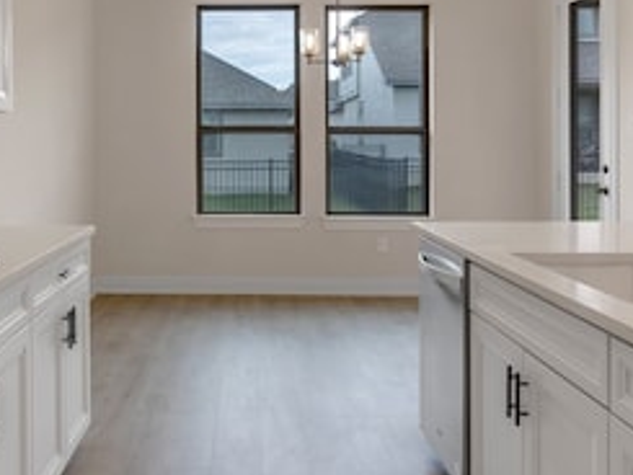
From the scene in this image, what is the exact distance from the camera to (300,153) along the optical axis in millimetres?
6659

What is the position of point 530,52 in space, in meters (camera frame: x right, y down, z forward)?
(1.67, -1.48, 6.69)

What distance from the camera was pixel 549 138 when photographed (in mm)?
6479

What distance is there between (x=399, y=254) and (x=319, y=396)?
2.78m

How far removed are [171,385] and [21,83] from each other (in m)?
1.87

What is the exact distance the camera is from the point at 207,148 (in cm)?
670

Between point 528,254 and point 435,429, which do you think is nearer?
point 528,254

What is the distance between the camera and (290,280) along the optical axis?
6.71 meters

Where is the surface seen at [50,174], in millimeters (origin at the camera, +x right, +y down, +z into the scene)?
(-1684, -400, 5029)

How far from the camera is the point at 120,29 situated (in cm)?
638

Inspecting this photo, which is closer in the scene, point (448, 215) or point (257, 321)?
point (257, 321)

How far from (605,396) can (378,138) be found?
522 centimetres

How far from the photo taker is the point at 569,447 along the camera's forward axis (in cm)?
196

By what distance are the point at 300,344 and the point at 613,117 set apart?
7.82ft

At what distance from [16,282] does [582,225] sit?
220cm

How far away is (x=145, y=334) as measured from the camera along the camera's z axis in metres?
5.24

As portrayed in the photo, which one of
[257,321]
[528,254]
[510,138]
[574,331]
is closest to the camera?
[574,331]

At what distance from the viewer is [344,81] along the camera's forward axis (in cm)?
672

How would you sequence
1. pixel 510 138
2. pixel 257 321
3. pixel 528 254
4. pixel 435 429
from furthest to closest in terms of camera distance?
1. pixel 510 138
2. pixel 257 321
3. pixel 435 429
4. pixel 528 254

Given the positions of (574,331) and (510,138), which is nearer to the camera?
(574,331)

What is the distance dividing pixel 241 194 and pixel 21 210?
2567 millimetres

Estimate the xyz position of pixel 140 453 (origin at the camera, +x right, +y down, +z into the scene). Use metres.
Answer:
(-0.71, 0.85, 3.29)

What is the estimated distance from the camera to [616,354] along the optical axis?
1.70 meters
